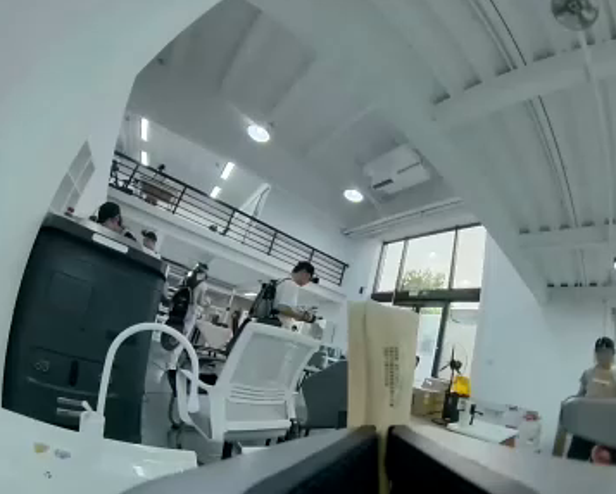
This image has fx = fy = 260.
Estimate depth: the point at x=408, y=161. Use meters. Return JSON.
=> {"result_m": 5.17}
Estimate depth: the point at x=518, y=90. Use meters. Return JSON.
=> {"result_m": 1.07}
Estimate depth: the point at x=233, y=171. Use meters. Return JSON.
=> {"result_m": 6.49}
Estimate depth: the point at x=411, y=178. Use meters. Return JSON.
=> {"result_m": 5.55}
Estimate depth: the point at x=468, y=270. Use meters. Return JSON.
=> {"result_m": 4.70}
